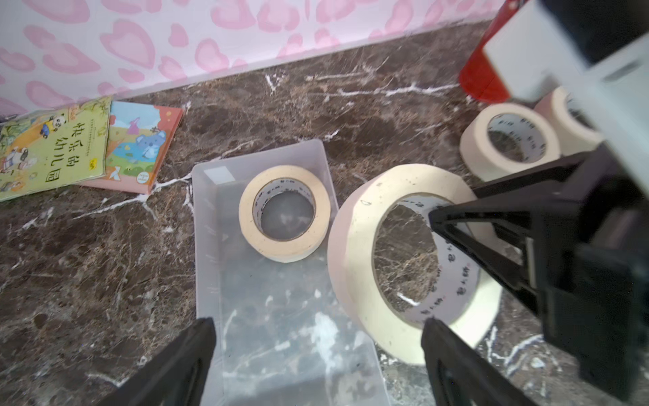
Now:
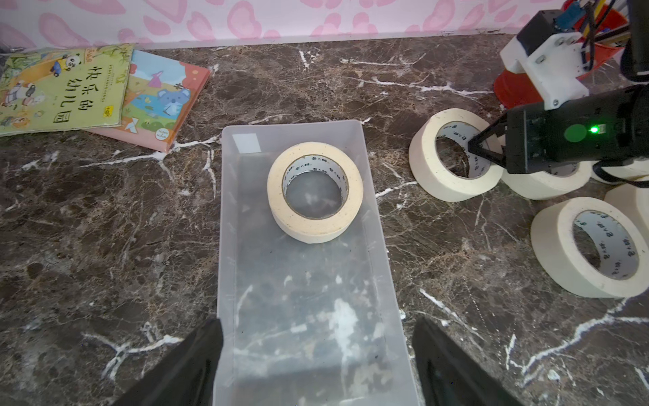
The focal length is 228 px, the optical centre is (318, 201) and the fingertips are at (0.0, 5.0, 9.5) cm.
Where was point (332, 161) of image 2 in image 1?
[299, 181]
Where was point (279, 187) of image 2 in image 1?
[250, 214]
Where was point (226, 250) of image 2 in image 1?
[206, 280]
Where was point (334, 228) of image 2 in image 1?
[304, 246]
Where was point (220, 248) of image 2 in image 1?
[197, 279]
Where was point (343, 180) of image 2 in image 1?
[312, 198]
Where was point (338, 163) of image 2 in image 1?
[304, 183]
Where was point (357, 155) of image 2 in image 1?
[322, 172]
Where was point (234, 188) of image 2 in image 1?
[211, 220]
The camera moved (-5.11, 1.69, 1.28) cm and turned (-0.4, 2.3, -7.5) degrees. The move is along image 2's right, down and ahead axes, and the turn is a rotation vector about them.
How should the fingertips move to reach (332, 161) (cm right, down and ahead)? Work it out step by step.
Same point in image 1: (299, 181)
Lens distortion: small
With the camera's turn undone = (299, 181) rotated by (0.4, -2.3, 7.5) degrees = (293, 176)
Parallax in x = 293 − 332 = -39 px
Pixels from centre = 293 − 318 = -25 px
Depth = (focal length × move right − pixels from centre × move ahead) / parallax = (228 × (-5.11) − (-25) × 1.28) / (-39) = (-1165.08 − (-32)) / (-39) = -1133.08 / (-39) = 29.1 cm
Right of the camera ≈ 1.9 cm
Down from the camera ≈ -4.9 cm
From the fingertips = (right, down, depth) − fingertips = (1.9, -4.9, 29.1) − (0.0, 5.0, 9.5) = (1.9, -9.9, 19.6) cm
Between the fingers? no
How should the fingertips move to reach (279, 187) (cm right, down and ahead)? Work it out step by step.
Same point in image 1: (250, 214)
Lens distortion: small
With the camera's turn undone = (250, 214) rotated by (0.4, -2.3, 7.5) degrees = (239, 203)
Parallax in x = 239 − 279 = -40 px
Pixels from centre = 239 − 318 = -79 px
Depth = (focal length × move right − pixels from centre × move ahead) / parallax = (228 × (-5.11) − (-79) × 1.28) / (-40) = (-1165.08 − (-101.12)) / (-40) = -1063.96 / (-40) = 26.6 cm
Right of the camera ≈ -4.5 cm
Down from the camera ≈ -1.5 cm
From the fingertips = (right, down, depth) − fingertips = (-4.5, -1.5, 26.6) − (0.0, 5.0, 9.5) = (-4.5, -6.5, 17.1) cm
Between the fingers? no
